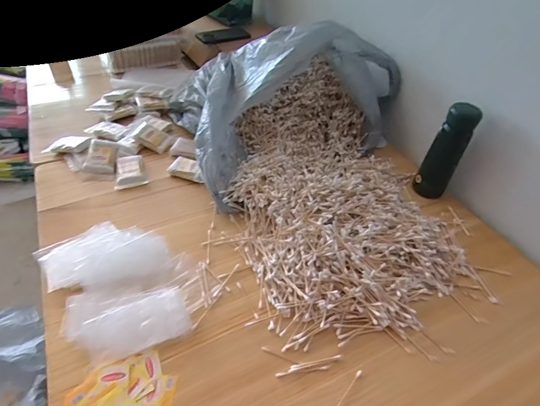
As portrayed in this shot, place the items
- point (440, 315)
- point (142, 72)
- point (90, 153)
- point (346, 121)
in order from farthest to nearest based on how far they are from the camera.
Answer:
point (142, 72) > point (346, 121) > point (90, 153) > point (440, 315)

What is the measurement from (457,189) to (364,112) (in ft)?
0.800

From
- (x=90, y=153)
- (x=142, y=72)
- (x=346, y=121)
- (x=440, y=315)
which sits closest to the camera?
(x=440, y=315)

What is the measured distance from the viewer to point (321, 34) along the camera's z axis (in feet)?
2.409

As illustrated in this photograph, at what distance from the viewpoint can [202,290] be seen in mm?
537

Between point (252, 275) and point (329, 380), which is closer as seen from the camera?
point (329, 380)

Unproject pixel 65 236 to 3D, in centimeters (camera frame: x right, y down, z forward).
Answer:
(-34.0, 5.5, 58.8)

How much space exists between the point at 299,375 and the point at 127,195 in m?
0.445

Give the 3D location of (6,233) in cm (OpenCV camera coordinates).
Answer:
(-99.7, 11.7, 133.8)

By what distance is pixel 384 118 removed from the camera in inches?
30.98

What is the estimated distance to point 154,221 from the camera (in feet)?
2.186

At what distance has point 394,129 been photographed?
2.575ft

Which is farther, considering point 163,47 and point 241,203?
point 163,47

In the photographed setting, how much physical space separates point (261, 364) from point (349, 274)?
0.585ft

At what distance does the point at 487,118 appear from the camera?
602mm

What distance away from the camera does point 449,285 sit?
55.0 centimetres

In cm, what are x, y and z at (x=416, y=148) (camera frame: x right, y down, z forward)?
(31.6, -11.8, 76.0)

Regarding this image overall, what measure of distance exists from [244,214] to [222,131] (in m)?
0.167

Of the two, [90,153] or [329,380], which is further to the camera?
[90,153]

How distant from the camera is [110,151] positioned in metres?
0.721

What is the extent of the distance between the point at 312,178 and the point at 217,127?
0.205 m

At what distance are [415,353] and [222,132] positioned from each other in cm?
48.5

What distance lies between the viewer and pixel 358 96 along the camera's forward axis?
0.743 m
